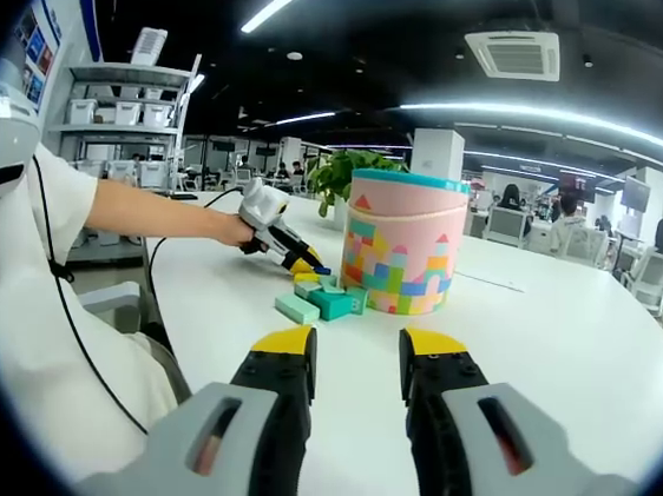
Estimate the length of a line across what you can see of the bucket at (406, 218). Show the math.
Real size ~ 17.5 cm
Edge pixels: (345, 234), (457, 252)
Apparent size = sqrt((457 - 345)**2 + (252 - 234)**2) = 113 px
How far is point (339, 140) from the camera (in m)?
5.627
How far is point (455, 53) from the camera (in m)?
2.258
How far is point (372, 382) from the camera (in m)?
0.200
